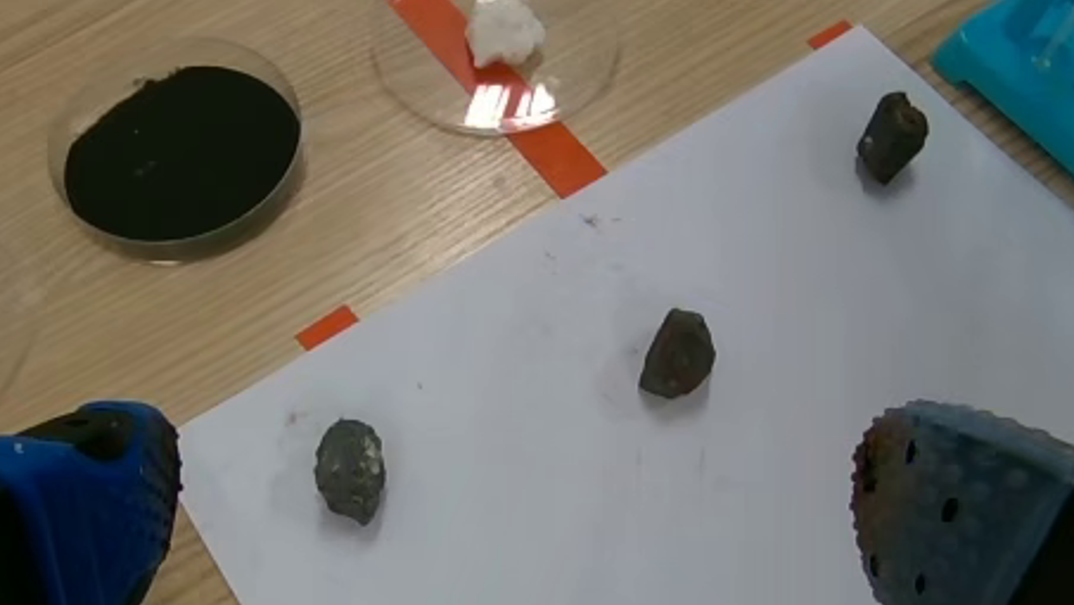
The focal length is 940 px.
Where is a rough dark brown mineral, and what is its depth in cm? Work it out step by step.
Pixel: (349, 456)
Opposite edges: (350, 421), (350, 518)
Apparent span = 518 - 421 = 97 px
True span ≈ 2.7 cm
Depth = focal length * true span / apparent span = 940 * 2.7 / 97 = 26.2 cm
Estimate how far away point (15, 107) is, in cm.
33.7
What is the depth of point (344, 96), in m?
0.334
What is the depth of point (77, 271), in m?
0.309
